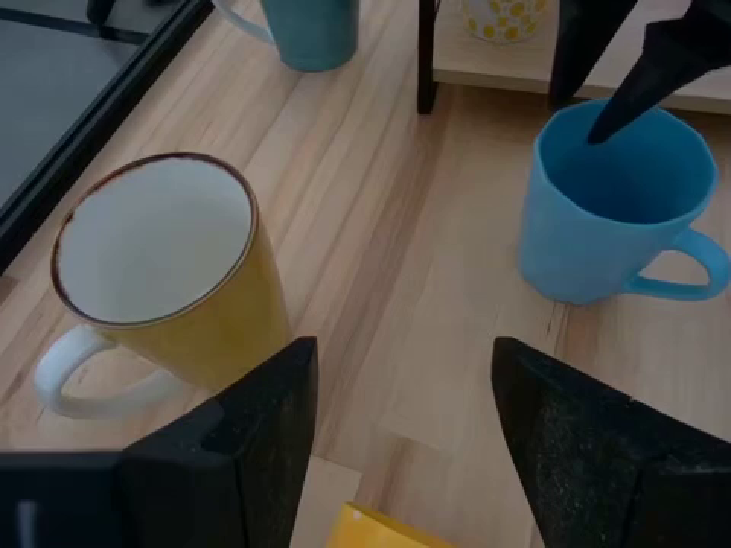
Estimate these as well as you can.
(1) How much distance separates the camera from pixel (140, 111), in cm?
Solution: Approx. 43.6 cm.
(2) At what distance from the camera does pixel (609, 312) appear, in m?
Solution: Approx. 0.310 m.
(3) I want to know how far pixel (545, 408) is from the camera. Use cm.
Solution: Approx. 8.2 cm.
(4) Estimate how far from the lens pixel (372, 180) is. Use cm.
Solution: Approx. 37.8 cm.
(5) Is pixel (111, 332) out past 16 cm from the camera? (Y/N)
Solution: Y.
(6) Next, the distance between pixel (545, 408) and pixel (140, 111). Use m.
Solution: Approx. 0.453 m.
